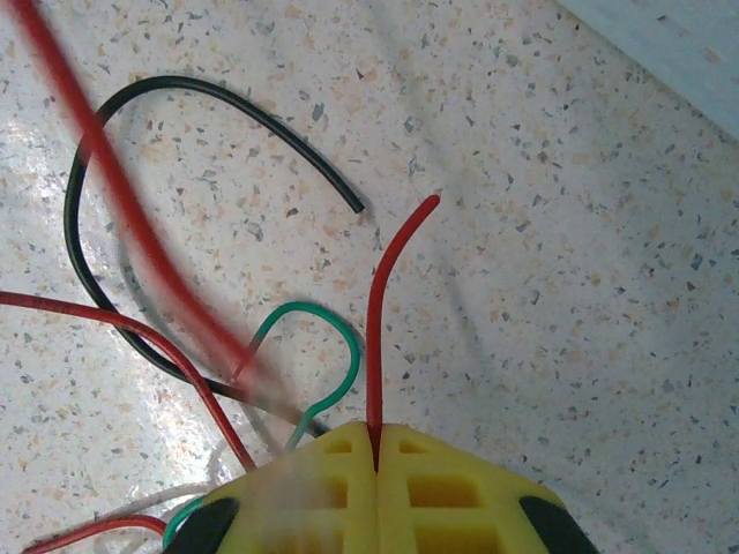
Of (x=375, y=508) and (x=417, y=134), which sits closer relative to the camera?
(x=375, y=508)

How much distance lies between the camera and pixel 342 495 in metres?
0.069

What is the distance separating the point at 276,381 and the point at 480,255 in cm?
7.2

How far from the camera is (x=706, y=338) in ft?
0.462

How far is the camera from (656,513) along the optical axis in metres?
0.146

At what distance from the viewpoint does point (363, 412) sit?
5.47 inches

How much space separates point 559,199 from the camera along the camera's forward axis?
134 millimetres

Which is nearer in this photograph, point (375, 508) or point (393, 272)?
point (375, 508)

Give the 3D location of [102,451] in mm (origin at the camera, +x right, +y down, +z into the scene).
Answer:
(-82, 52, 136)

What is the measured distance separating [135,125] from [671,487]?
0.200 m

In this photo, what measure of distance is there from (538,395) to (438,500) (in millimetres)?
80

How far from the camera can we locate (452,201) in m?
0.133

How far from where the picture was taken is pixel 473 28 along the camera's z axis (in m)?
0.128

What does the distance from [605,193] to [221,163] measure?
0.114m

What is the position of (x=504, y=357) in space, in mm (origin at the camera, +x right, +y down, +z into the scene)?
(41, 23, 139)

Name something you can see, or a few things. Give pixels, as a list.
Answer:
- green cable (345,331)
- black cable (209,89)
- red strand (375,289)

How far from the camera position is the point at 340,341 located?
0.447ft
